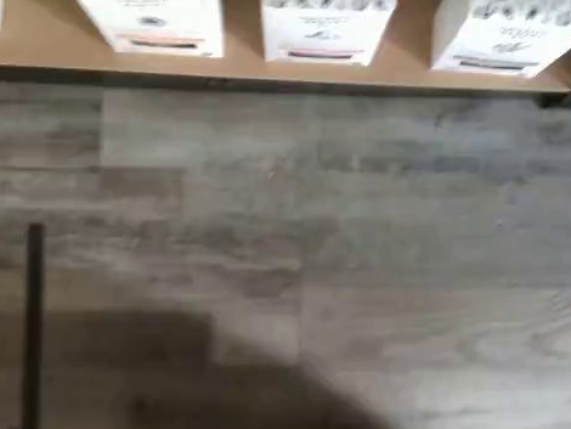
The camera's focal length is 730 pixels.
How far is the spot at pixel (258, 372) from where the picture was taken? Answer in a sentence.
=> I'd estimate 884mm.
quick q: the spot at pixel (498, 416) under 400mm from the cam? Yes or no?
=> no
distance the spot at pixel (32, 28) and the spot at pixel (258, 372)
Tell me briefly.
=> Somewhere around 471mm.
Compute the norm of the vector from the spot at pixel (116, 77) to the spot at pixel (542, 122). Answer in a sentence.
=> That's roughly 535mm.
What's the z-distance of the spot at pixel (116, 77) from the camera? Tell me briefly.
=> Somewhere near 916mm.
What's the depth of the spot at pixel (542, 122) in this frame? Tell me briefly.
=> Somewhere near 918mm.
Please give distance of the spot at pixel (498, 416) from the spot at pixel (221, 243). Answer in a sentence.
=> It comes to 399mm.
